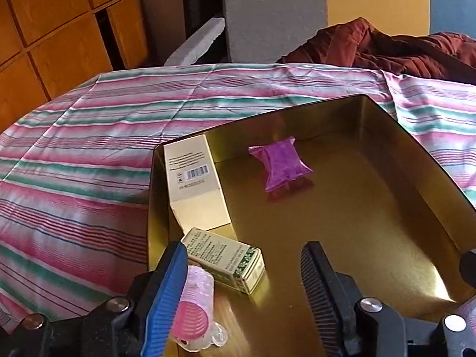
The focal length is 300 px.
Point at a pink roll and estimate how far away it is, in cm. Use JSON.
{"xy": [192, 322], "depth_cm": 17.1}
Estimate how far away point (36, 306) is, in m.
0.25
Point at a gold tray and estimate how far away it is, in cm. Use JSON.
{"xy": [393, 222], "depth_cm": 26.8}
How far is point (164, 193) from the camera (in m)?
0.31
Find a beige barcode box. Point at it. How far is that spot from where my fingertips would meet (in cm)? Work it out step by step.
Where the fingertips would meet: at (243, 246), depth ≈ 13.1 cm
Beige barcode box: at (197, 203), depth ≈ 27.4 cm
Forward = object depth − fingertip depth = 27.4 − 13.1 = 14.3 cm
Right of the fingertips ≈ -4.3 cm
Down from the fingertips ≈ -0.3 cm
Straight-line distance = √(forward² + right² + down²) = √(14.3² + (-4.3)² + (-0.3)²) = 14.9 cm
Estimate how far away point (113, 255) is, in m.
0.29
